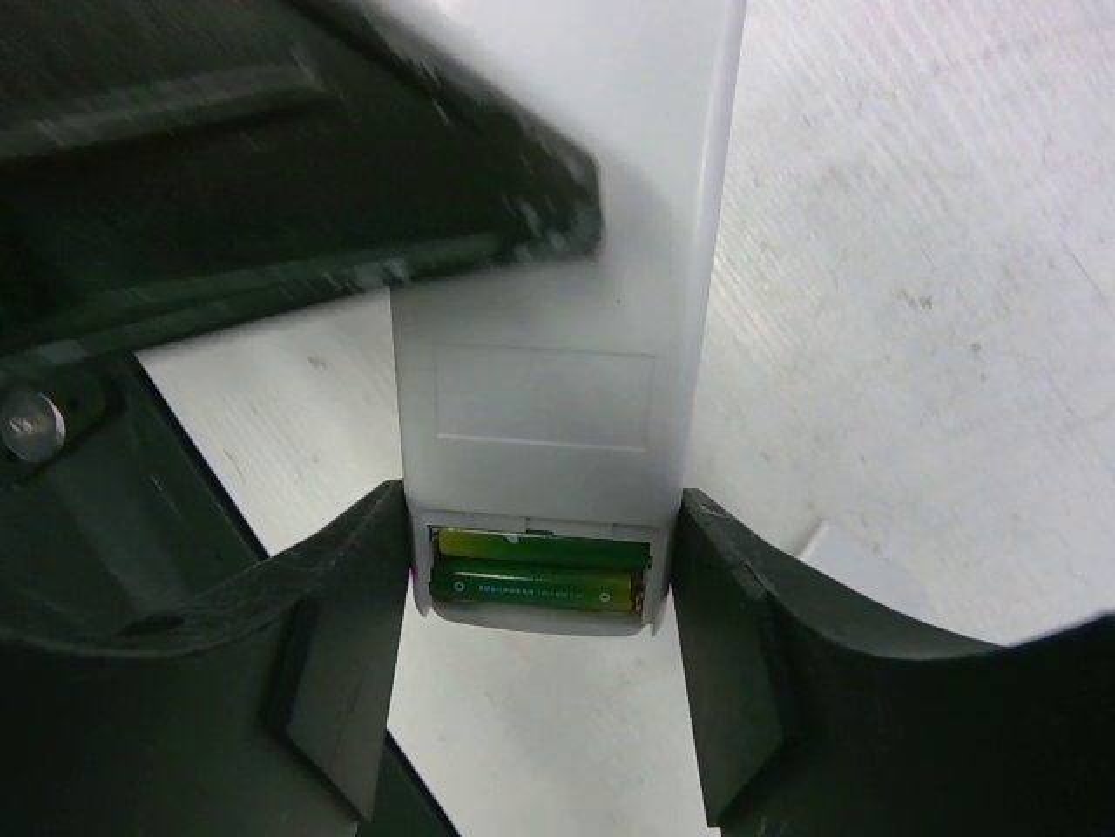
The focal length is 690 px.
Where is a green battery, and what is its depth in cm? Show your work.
Location: (462, 579)
Edges: (433, 577), (641, 593)
Size in the image = sqrt((641 - 433)^2 + (593 - 577)^2) = 209 px
Real size: about 4.1 cm
Depth = focal length * real size / size in the image = 690 * 4.1 / 209 = 13.5 cm
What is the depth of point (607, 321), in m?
0.112
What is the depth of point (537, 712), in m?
0.274
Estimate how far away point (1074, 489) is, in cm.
23.8
